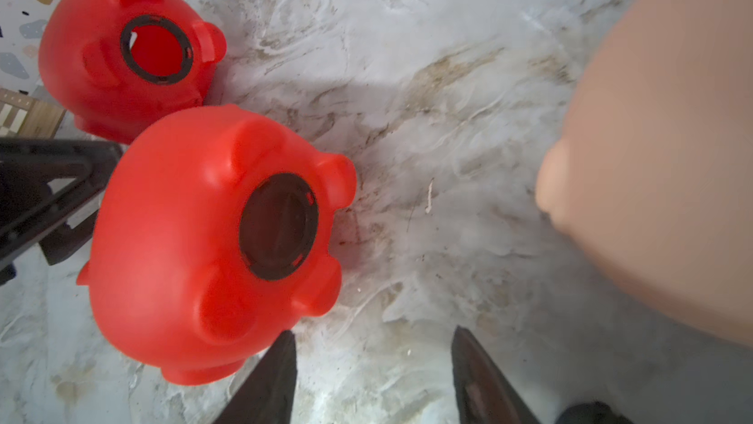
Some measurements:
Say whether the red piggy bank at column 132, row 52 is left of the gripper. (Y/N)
Y
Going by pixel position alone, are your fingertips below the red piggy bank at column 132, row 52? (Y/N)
Y
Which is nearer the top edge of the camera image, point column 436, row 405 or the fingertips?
the fingertips
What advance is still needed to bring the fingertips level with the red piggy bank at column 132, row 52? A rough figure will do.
about 16 cm
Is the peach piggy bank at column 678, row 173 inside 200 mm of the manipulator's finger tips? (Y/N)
Y
